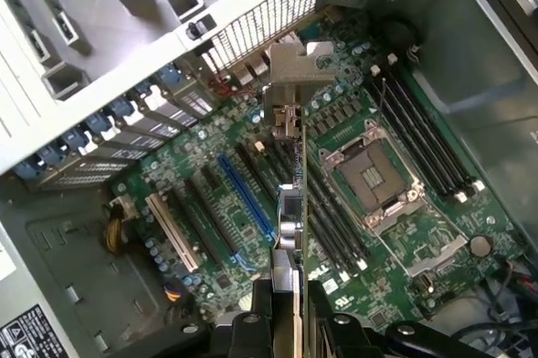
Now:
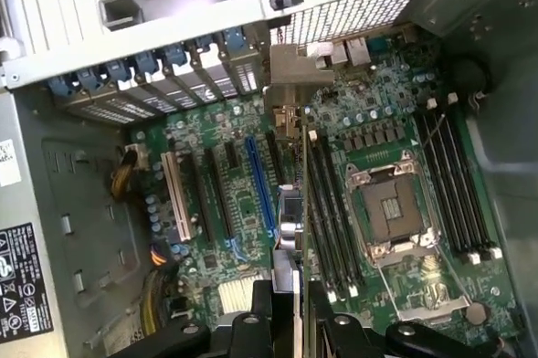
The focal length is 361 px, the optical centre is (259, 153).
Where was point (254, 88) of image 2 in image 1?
[210, 109]
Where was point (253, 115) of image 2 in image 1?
[218, 134]
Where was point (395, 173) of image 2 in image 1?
[365, 143]
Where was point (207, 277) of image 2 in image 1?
[226, 297]
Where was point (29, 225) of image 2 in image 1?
[37, 306]
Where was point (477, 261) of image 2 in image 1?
[464, 199]
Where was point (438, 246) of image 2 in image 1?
[425, 196]
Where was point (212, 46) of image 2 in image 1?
[153, 88]
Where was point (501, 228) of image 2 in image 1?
[476, 161]
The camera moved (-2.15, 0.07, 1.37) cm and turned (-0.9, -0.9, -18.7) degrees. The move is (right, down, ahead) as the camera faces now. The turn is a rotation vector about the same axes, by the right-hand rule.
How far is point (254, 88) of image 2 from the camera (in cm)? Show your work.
Match in image 1: (210, 109)
Lens distortion: small
Without the rotation = (210, 109) rotated by (0.9, 0.9, 18.7) degrees = (233, 91)
Disparity in x = 233 − 254 = -21 px
Pixels from centre = 233 − 259 = -26 px
Depth = (focal length × move right − pixels from centre × move ahead) ÷ disparity = (361 × (-2.15) − (-26) × 1.37) ÷ (-21) = (-776.15 − (-35.62)) ÷ (-21) = -740.53 ÷ (-21) = 35.3 cm
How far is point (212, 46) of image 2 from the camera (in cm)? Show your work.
Match in image 1: (153, 88)
Lens distortion: small
Without the rotation = (153, 88) rotated by (0.9, 0.9, 18.7) degrees = (186, 53)
Disparity in x = 186 − 212 = -26 px
Pixels from centre = 186 − 259 = -73 px
Depth = (focal length × move right − pixels from centre × move ahead) ÷ disparity = (361 × (-2.15) − (-73) × 1.37) ÷ (-26) = (-776.15 − (-100.01)) ÷ (-26) = -676.14 ÷ (-26) = 26.0 cm
